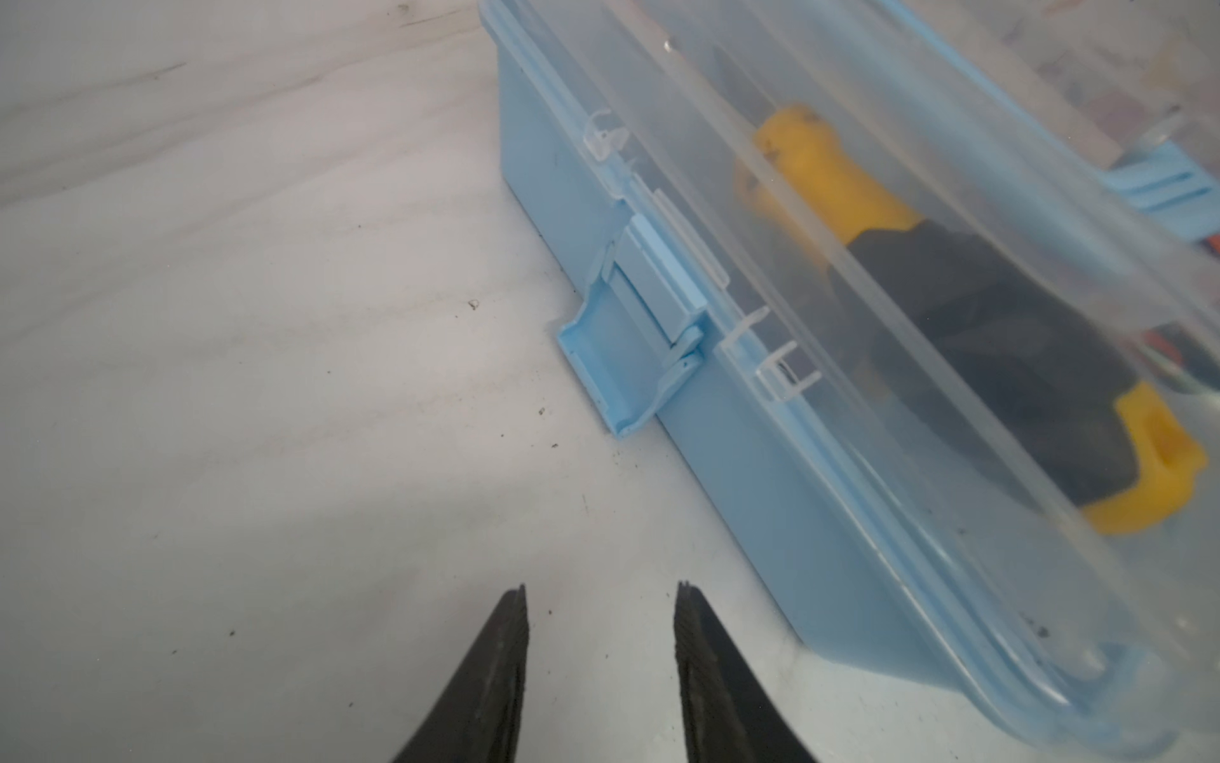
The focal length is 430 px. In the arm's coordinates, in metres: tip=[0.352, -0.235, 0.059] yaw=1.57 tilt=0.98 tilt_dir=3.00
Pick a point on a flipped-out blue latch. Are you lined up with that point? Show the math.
Flipped-out blue latch: pixel (620, 369)
Where the gripper would land if lowered vertically: (566, 619)
Offset right in the image ≈ 0.014 m
Offset up in the image ≈ 0.075 m
Image right, in the arm's axes = (cos(yaw), sin(yaw)) = (cos(1.57), sin(1.57)) = (0.001, 1.000)
Image up, in the arm's axes = (-sin(yaw), cos(yaw)) = (-1.000, 0.001)
Move = offset right * image right + offset up * image up = 0.014 * (0.001, 1.000) + 0.075 * (-1.000, 0.001) = (-0.075, 0.014) m
Goal = tip + move = (0.352, -0.235) + (-0.075, 0.014) = (0.277, -0.221) m
Distance to move = sqrt((-0.075)^2 + 0.014^2) = 0.076 m
Lined up (within 0.02 m)? 0.076 >= 0.02, so no
